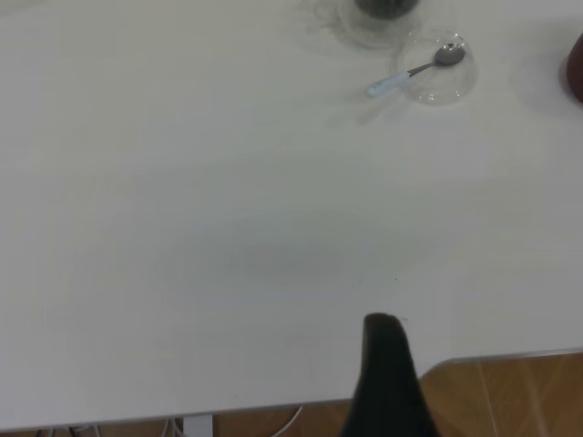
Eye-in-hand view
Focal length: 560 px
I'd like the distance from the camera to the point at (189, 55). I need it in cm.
About 60.1cm.
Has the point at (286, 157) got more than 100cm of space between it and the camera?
No.
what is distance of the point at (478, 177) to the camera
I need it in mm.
About 533mm.
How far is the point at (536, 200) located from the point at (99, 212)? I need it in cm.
About 40.6cm.
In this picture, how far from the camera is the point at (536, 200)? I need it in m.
About 0.522m.
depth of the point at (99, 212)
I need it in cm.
About 52.2cm.
